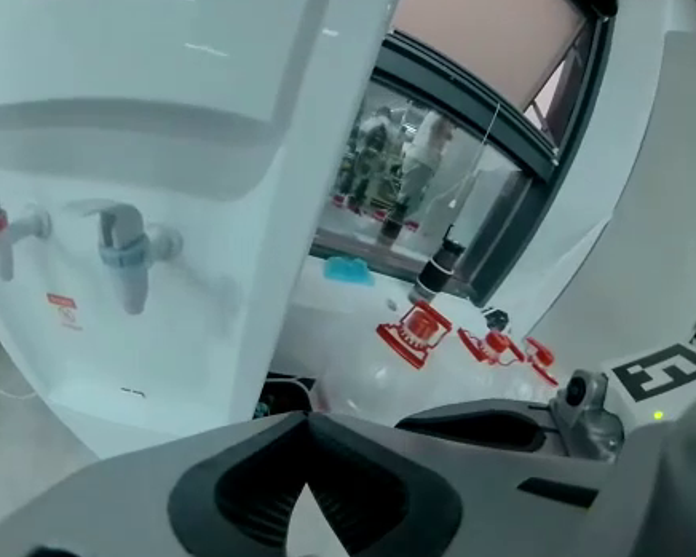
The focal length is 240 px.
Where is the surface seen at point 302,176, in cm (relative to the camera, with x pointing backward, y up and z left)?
(-11.0, 4.9, 2.1)

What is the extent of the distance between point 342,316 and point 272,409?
1.016 feet

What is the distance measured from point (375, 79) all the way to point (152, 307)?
0.81m

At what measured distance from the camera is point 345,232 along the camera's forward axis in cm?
97.5

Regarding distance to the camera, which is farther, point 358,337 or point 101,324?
point 358,337

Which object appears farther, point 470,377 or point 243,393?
point 470,377

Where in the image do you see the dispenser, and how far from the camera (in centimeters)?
[176,130], 8.0 centimeters

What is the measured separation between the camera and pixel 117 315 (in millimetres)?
143

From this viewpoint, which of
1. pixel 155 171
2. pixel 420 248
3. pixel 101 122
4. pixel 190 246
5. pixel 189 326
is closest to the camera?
pixel 101 122

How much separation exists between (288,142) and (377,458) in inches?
5.01

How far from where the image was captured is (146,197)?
0.10m

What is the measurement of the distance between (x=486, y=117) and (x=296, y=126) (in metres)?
0.89

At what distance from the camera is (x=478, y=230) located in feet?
3.71

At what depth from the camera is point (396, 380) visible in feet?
1.54

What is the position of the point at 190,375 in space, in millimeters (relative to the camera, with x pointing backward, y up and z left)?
(-199, -100, 157)

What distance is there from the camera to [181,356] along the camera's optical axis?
18.2cm

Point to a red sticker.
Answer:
[59,308]

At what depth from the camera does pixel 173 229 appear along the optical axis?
0.389ft

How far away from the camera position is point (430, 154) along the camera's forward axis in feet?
2.74
